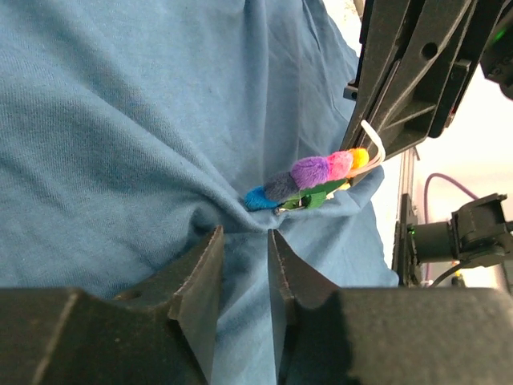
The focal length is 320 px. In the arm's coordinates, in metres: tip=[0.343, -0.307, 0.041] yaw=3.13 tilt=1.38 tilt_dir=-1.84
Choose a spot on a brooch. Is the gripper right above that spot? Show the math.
Brooch: at (312, 176)
Going straight down, the gripper lands at: (216, 242)
Gap right in the image ≈ 0.011 m
Gap up in the image ≈ 0.026 m
Image right, in the arm's axes = (cos(yaw), sin(yaw)) = (cos(3.13), sin(3.13)) = (-1.000, 0.012)
Image up, in the arm's axes = (-sin(yaw), cos(yaw)) = (-0.012, -1.000)
Move = gap right · image right + gap up · image up = 0.011 · (-1.000, 0.012) + 0.026 · (-0.012, -1.000) = (-0.011, -0.026) m
Goal = tip + move = (0.343, -0.307) + (-0.011, -0.026) = (0.332, -0.333) m
Distance to move = √((-0.011)² + (-0.026)²) = 0.028 m
Lined up (within 0.02 m)? 0.028 ≥ 0.02, so no
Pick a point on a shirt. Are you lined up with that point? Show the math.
Shirt: at (119, 120)
Going straight down, the gripper lands at: (216, 242)
Gap right in the image ≈ -0.062 m
Gap up in the image ≈ 0.037 m
Image right, in the arm's axes = (cos(yaw), sin(yaw)) = (cos(3.13), sin(3.13)) = (-1.000, 0.012)
Image up, in the arm's axes = (-sin(yaw), cos(yaw)) = (-0.012, -1.000)
Move = gap right · image right + gap up · image up = -0.062 · (-1.000, 0.012) + 0.037 · (-0.012, -1.000) = (0.062, -0.038) m
Goal = tip + move = (0.343, -0.307) + (0.062, -0.038) = (0.405, -0.345) m
Distance to move = √(0.062² + (-0.038)²) = 0.073 m
Lined up (within 0.02 m)? 0.073 ≥ 0.02, so no
